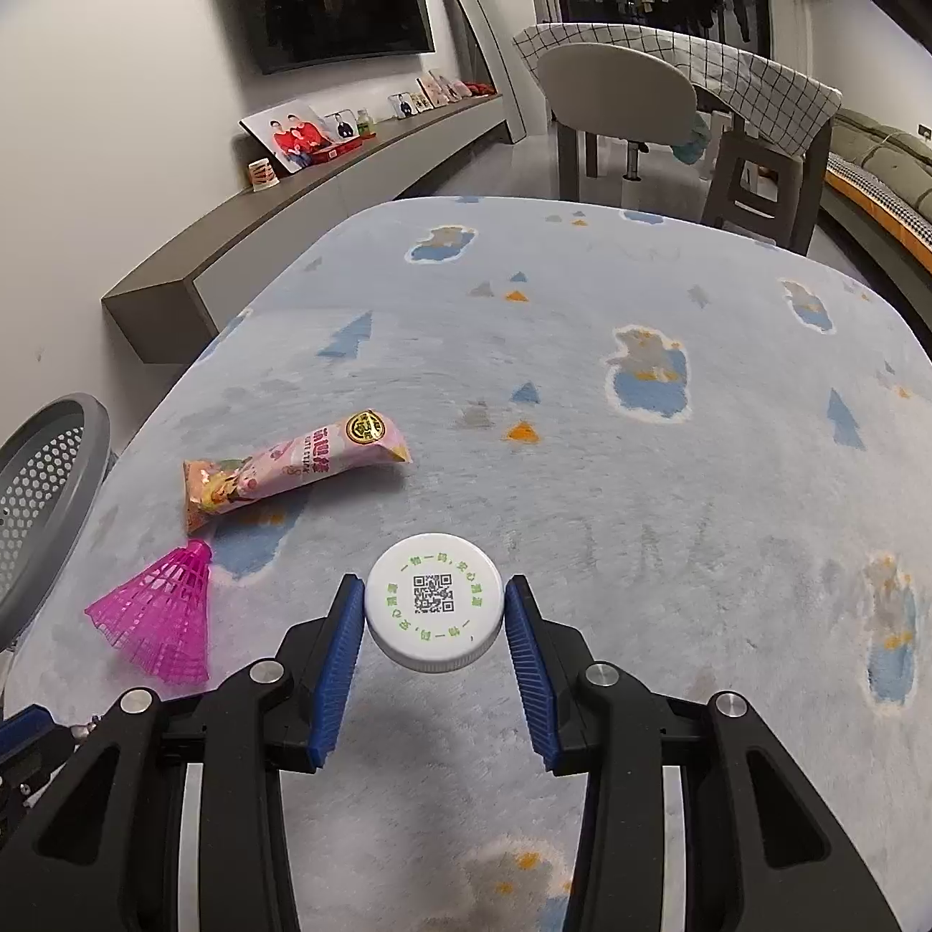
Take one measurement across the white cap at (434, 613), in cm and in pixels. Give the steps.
Actual size ≈ 3.9 cm
Endpoints: (434, 533), (434, 672)
Size in the image = 672 − 533 = 139 px
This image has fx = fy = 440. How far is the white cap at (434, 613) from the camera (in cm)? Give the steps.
Depth = focal length × actual size / size in the image = 440 × 3.9 / 139 = 12.3 cm
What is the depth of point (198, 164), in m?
0.78
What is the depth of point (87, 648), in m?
0.18
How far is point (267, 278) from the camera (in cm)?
78.9
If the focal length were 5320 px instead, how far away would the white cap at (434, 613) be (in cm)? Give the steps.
Depth = focal length × actual size / size in the image = 5320 × 3.9 / 139 = 149.3 cm
